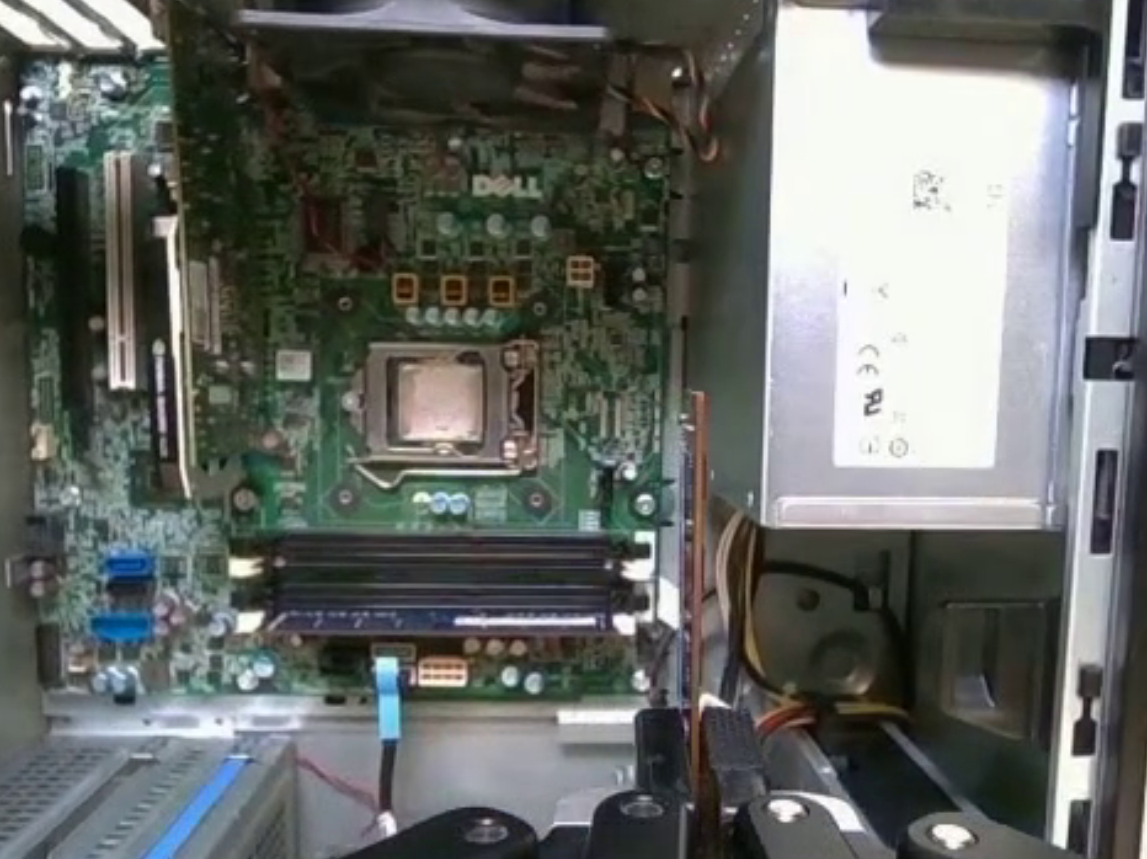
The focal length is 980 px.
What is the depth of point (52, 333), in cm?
37.0
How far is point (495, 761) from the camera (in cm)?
41.7
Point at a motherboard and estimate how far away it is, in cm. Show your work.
Pixel: (353, 358)
Edge pixels: (30, 358), (668, 358)
Size in the image = 668 - 30 = 638 px
True size ~ 24.6 cm
Distance from the camera = focal length * true size / size in the image = 980 * 24.6 / 638 = 37.8 cm
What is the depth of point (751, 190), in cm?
26.5
